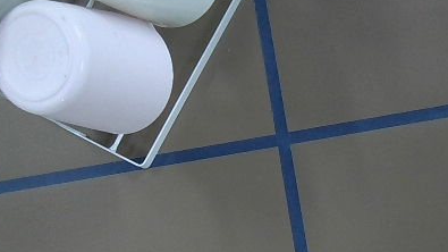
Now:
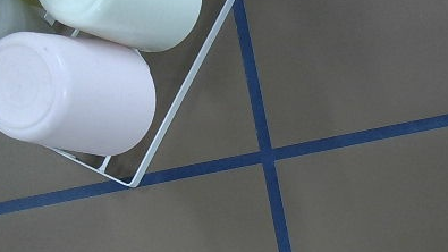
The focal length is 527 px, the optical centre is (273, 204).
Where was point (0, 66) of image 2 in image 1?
[15, 35]
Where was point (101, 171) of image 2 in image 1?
[112, 151]
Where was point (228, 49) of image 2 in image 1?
[246, 27]
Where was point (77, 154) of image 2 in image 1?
[89, 132]
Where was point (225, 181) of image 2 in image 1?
[239, 163]
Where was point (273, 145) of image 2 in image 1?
[290, 129]
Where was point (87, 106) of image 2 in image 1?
[105, 80]
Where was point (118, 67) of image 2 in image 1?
[136, 41]
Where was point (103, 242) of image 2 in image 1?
[113, 223]
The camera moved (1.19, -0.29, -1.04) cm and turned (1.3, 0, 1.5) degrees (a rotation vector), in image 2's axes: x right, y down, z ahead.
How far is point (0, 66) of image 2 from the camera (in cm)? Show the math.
Match in image 1: (15, 35)
Lens distortion: small
With the camera's turn undone = (15, 35) rotated by (-1.3, 0, -1.5) degrees = (13, 55)
Disparity in x = 13 - 0 = 13 px
Pixels from centre = 13 - 273 = -260 px
Depth = (focal length * move right - pixels from centre * move ahead) / disparity = (527 * 1.19 - (-260) * (-1.04)) / 13 = (627.13 - 270.4) / 13 = 356.73 / 13 = 27.4 cm
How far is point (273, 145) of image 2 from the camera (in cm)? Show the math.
Match in image 1: (290, 129)
Lens distortion: small
With the camera's turn undone = (290, 129) rotated by (-1.3, 0, -1.5) degrees = (288, 141)
Disparity in x = 288 - 273 = 15 px
Pixels from centre = 288 - 273 = 15 px
Depth = (focal length * move right - pixels from centre * move ahead) / disparity = (527 * 1.19 - 15 * (-1.04)) / 15 = (627.13 - (-15.6)) / 15 = 642.73 / 15 = 42.8 cm
